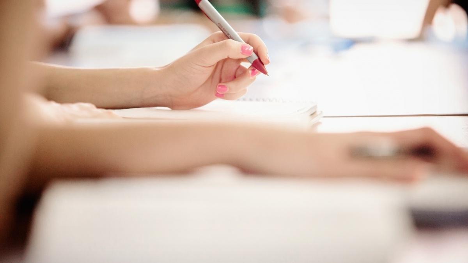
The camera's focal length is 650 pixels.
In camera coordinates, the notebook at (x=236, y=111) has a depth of 83.9 cm.
